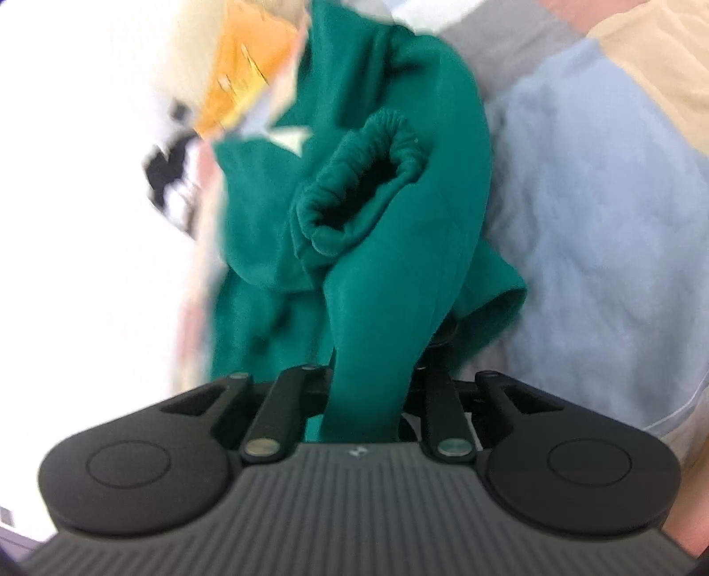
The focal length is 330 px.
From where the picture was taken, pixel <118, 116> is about 123.9 centimeters away.
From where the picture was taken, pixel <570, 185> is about 16.1 centimeters away.
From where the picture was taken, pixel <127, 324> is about 116.9 centimeters away.
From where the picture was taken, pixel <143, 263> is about 130.8 centimeters away.
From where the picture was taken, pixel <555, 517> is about 3.4 centimeters away.
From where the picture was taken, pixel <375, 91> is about 32.3 centimeters away.
